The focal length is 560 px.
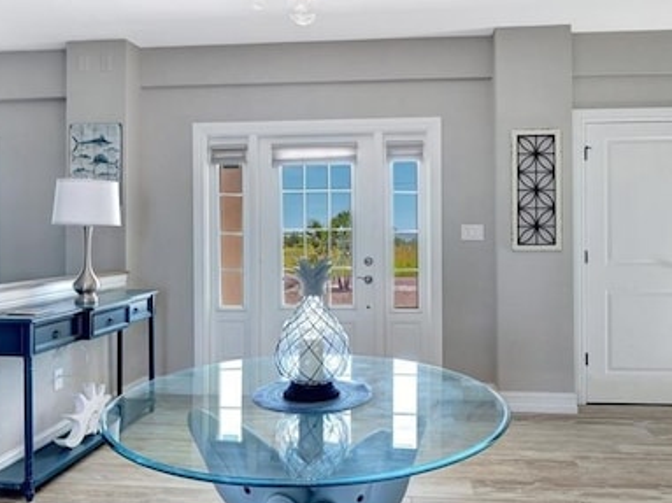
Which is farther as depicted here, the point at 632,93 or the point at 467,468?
the point at 632,93

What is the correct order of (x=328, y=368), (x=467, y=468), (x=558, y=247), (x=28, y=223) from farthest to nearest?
1. (x=28, y=223)
2. (x=558, y=247)
3. (x=467, y=468)
4. (x=328, y=368)

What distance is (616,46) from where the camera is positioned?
12.5 feet

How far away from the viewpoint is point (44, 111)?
4.43 m

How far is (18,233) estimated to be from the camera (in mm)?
4487

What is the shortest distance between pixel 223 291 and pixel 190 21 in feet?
6.37

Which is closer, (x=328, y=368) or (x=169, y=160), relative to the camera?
(x=328, y=368)

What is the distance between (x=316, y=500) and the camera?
1612 millimetres

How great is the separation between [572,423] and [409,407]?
88.3 inches

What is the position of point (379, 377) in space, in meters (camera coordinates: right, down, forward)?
(0.17, 0.48, 2.13)

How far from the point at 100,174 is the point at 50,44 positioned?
106 centimetres

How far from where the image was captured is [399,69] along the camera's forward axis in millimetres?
3989

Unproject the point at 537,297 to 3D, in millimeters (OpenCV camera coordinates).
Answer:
(1386, 311, 3806)

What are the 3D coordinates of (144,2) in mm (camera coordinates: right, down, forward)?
(-1161, -1519, 3397)

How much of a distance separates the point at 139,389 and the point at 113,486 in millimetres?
1014

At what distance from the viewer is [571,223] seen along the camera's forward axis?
376cm

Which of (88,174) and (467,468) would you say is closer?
(467,468)

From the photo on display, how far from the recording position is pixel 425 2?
3.34 meters

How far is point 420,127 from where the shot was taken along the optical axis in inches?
158

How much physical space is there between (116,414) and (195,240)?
2516 mm

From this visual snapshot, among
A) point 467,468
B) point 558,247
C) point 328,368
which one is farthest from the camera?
point 558,247

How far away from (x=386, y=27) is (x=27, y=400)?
10.0 ft

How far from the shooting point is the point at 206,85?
4.21m
